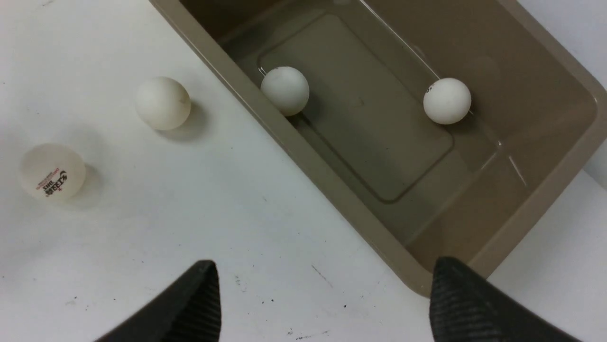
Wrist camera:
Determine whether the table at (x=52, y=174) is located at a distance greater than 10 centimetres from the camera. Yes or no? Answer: Yes
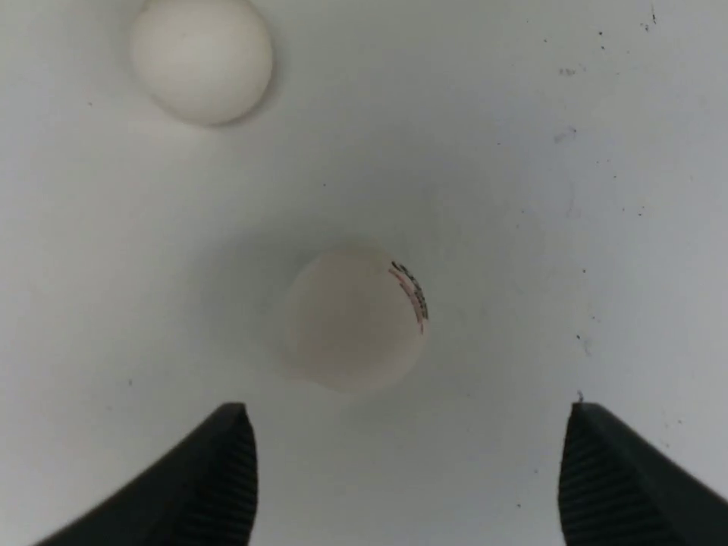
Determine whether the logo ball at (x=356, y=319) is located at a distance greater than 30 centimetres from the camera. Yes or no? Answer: No
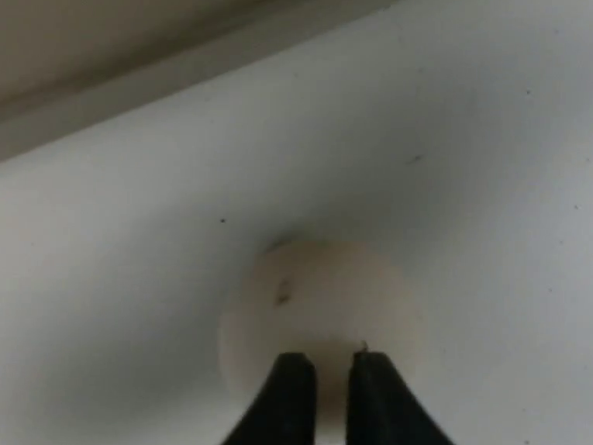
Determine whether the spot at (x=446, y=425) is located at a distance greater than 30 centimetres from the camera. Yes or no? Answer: No
